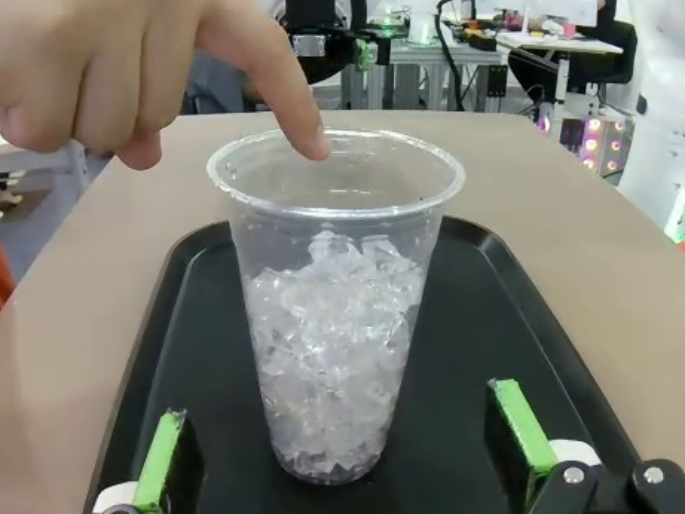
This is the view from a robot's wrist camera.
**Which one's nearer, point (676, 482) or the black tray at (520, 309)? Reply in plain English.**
From the camera's viewpoint, the closer of point (676, 482) and the black tray at (520, 309) is point (676, 482).

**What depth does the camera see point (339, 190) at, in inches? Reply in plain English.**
The distance from the camera to point (339, 190) is 8.6 in.

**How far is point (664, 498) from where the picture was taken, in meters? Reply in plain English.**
The depth of point (664, 498) is 0.084 m.

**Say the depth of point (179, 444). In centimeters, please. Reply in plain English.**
Along the camera's viewing axis, point (179, 444) is 12.2 cm out.

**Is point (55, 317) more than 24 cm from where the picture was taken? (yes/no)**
Yes.

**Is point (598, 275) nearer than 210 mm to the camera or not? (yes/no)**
No.

